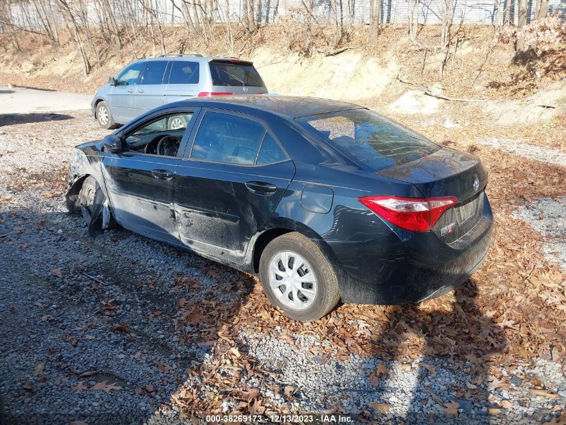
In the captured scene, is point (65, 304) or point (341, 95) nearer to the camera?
point (65, 304)

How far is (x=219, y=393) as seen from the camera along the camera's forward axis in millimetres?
2933

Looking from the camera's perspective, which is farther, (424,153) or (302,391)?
(424,153)

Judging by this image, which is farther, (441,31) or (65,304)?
(441,31)

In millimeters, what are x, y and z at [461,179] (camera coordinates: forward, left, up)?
(3386, -1359, 250)

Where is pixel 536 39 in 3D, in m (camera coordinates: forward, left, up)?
(13.44, -7.64, 5.22)

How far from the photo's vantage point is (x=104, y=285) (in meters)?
4.28

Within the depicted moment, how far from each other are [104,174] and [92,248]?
0.86 meters

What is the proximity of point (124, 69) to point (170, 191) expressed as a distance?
9.16 meters

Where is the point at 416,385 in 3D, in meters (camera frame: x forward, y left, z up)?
(2.99, -0.90, -1.16)

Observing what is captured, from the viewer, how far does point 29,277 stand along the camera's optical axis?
14.5ft

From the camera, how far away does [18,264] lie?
184 inches

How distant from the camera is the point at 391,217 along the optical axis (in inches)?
120

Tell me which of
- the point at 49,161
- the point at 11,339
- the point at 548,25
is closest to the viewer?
the point at 11,339

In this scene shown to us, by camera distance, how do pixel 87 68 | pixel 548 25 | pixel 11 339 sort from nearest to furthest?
pixel 11 339, pixel 548 25, pixel 87 68

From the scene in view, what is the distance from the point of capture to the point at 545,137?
34.6ft

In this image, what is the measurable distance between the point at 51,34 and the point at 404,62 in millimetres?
31912

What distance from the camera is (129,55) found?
31.1 meters

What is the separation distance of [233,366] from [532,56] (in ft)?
51.5

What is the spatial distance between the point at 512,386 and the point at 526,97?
486 inches

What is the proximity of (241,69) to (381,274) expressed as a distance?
847 centimetres

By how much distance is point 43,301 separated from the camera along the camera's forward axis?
3987 mm

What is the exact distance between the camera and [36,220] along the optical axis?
588cm
